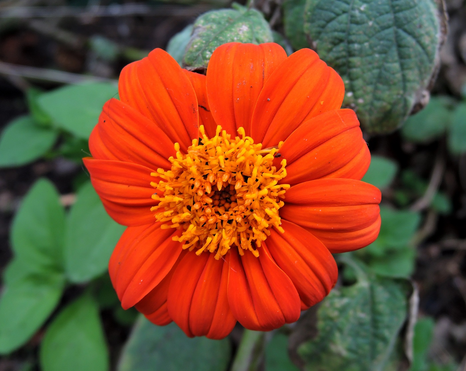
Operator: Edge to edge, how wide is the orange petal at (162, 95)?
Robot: approx. 14 millimetres
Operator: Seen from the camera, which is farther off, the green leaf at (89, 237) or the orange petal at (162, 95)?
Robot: the green leaf
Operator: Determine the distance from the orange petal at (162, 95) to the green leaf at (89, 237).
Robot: approx. 71 millimetres
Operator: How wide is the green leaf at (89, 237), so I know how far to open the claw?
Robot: approx. 18 millimetres
